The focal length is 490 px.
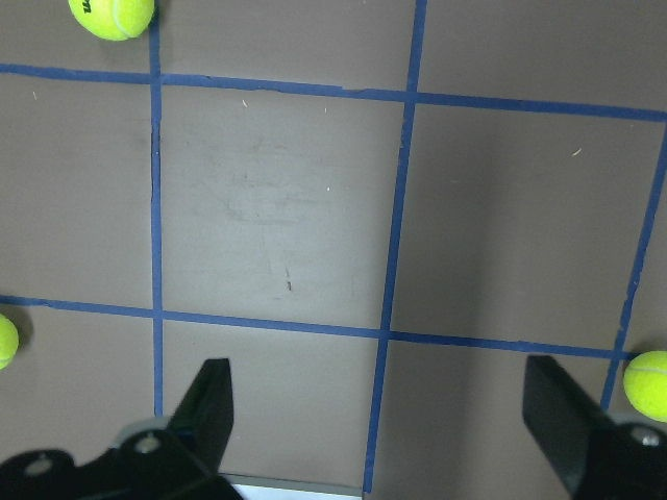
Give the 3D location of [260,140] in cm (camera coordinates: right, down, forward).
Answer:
(-7.7, -10.2, 45.9)

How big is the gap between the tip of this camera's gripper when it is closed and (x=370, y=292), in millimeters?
332

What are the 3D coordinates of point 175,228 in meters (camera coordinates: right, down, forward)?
(-0.165, -0.020, 0.484)

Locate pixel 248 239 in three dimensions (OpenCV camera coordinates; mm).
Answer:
(-93, -9, 483)

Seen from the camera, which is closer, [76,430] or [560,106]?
[560,106]

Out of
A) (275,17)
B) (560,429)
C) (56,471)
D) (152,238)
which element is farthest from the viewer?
(152,238)

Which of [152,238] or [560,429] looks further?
[152,238]

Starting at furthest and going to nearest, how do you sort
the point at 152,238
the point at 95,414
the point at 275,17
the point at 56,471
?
the point at 95,414 → the point at 152,238 → the point at 275,17 → the point at 56,471

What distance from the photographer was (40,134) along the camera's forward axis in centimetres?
46.7

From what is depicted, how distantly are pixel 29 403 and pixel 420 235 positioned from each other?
469 millimetres

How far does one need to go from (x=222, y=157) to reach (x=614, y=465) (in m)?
0.428

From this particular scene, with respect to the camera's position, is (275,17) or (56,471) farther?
(275,17)

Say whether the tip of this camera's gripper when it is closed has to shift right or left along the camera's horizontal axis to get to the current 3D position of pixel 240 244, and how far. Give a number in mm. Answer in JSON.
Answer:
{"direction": "left", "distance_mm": 113}

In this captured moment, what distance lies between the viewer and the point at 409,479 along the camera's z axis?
21.35 inches

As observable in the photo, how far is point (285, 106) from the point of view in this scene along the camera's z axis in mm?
450

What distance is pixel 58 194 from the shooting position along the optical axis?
481 millimetres

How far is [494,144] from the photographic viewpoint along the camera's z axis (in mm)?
450

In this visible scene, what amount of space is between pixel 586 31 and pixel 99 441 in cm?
64.7

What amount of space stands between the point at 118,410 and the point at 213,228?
0.788ft

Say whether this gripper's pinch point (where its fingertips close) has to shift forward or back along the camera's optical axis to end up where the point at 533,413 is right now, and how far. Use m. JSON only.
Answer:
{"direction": "back", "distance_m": 0.022}

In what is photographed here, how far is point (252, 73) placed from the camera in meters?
0.445

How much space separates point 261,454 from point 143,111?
381 millimetres

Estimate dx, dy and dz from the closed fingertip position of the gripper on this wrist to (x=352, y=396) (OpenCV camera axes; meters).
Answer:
(0.000, 0.119, 0.361)

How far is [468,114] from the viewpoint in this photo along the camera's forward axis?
444mm

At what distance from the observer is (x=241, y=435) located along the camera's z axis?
539 millimetres

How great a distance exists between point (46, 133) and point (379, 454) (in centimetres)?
47.4

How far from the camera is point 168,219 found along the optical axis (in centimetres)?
48.2
